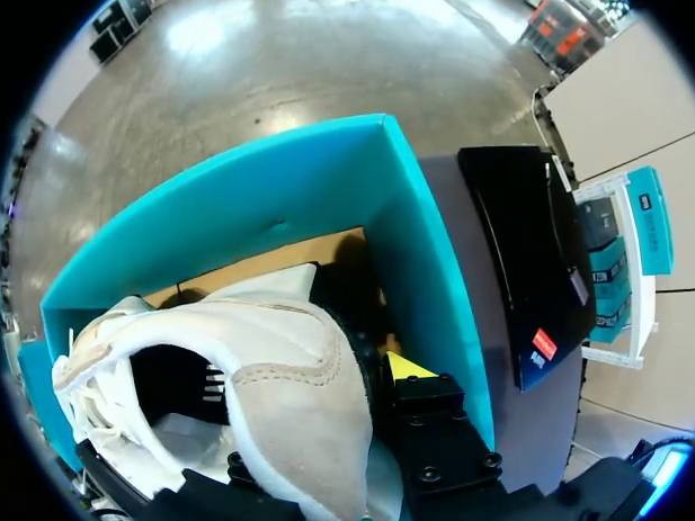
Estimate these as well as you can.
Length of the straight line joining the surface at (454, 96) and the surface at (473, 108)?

About 158 mm.

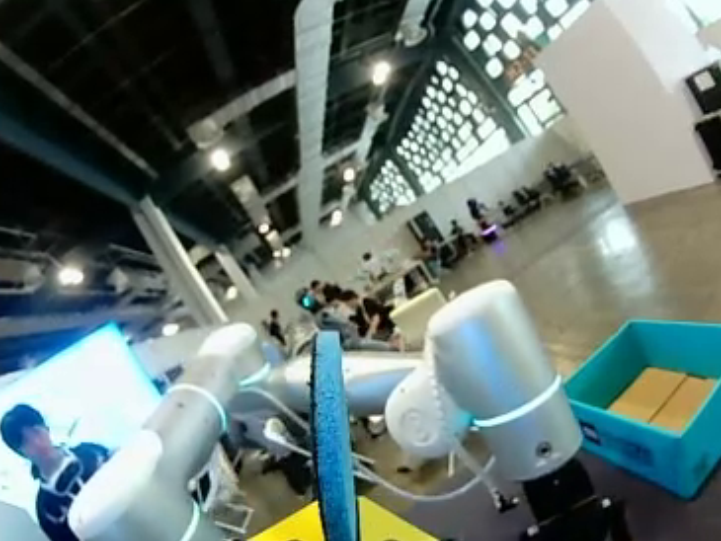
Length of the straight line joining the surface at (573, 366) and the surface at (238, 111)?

About 5767 mm.

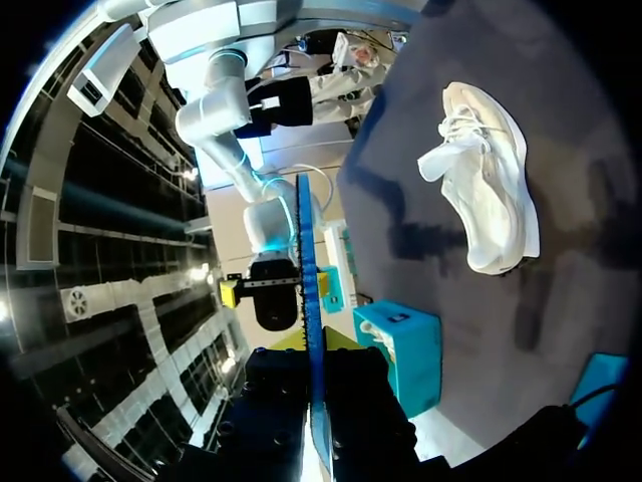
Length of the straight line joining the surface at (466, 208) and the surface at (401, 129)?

About 323 mm.

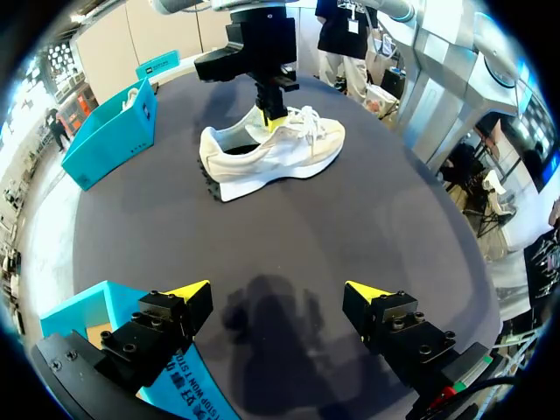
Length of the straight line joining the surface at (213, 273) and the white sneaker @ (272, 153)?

About 199 mm.

